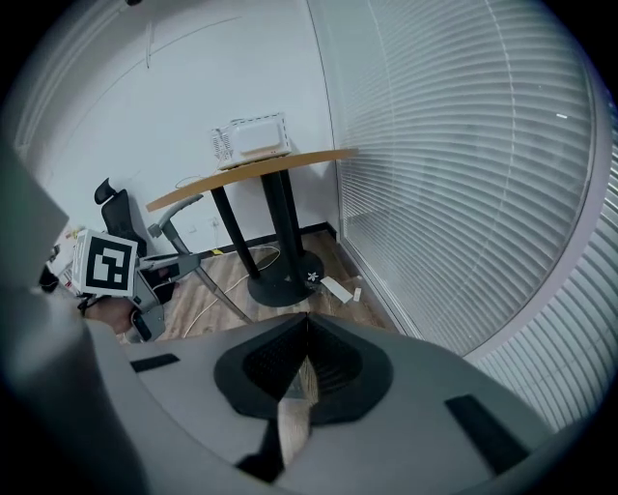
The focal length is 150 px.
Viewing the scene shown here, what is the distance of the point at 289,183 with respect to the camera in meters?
0.878

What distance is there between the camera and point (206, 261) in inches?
52.17

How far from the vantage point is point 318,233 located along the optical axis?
4.803ft

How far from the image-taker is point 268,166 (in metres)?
0.257

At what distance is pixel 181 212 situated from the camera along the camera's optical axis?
1.069 metres

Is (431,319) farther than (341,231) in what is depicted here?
No

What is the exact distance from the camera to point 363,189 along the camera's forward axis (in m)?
0.697

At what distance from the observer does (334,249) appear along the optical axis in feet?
3.974

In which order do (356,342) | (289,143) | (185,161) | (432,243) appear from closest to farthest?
(356,342) → (432,243) → (289,143) → (185,161)

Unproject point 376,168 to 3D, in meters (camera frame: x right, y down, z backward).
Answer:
(0.272, -0.327, -0.546)

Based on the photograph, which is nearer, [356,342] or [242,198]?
[356,342]

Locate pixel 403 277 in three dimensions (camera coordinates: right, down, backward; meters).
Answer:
(0.393, 0.137, -0.561)

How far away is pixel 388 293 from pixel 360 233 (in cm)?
38.4

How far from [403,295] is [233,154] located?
3.697ft

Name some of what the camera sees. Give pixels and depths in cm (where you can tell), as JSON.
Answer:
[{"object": "handle", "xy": [171, 232]}, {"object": "black pedestal", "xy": [280, 280], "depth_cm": 98.9}]

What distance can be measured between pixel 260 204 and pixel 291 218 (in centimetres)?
41.1

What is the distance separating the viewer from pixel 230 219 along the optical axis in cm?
76.3

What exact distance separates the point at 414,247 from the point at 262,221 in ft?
3.971
